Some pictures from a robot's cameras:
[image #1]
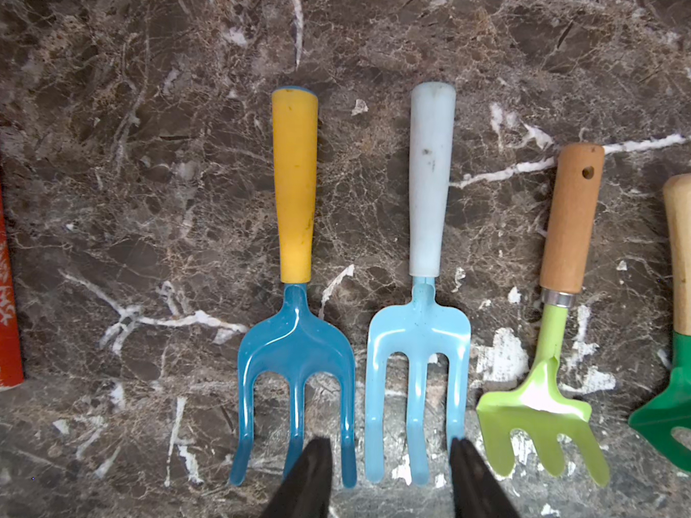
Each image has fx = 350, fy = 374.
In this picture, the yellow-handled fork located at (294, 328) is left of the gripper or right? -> left
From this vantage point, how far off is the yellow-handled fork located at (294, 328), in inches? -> 8.1
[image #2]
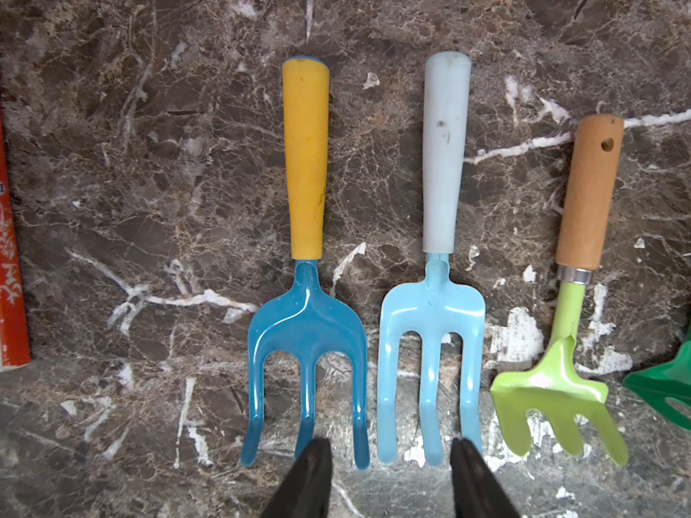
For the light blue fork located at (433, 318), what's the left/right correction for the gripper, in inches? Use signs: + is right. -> 1.0
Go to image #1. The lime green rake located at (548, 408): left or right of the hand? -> right
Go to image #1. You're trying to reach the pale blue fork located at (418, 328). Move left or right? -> right
